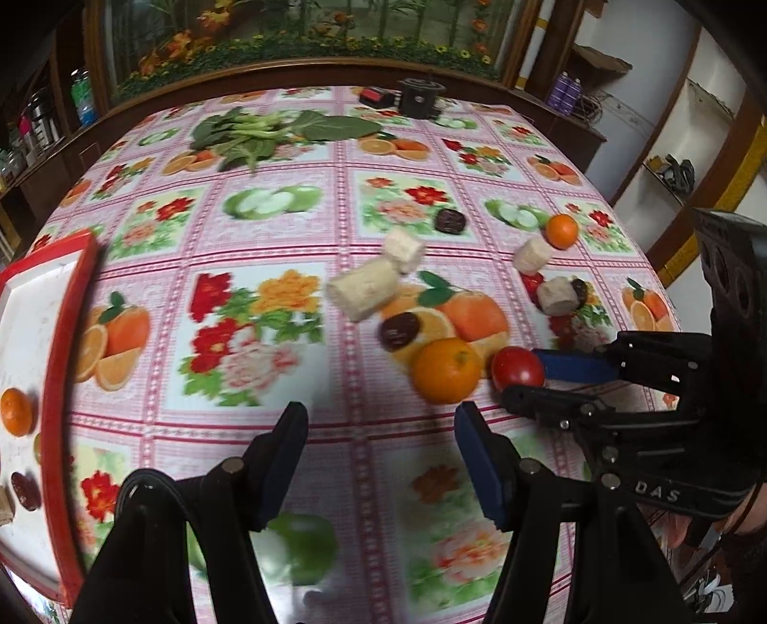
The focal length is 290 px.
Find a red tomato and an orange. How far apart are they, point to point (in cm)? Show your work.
Red tomato: at (515, 365), depth ≈ 14.7 cm
Orange: at (446, 371), depth ≈ 13.9 cm
Offset in the image plane ≈ 4.1 cm
Depth offset = 14.7 − 13.9 = 0.8 cm
Total distance = √(offset in the image plane² + depth offset²) = √(4.1² + 0.8²) = 4.2 cm
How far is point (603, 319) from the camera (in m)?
0.21
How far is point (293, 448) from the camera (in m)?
0.10
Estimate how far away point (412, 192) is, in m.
0.25
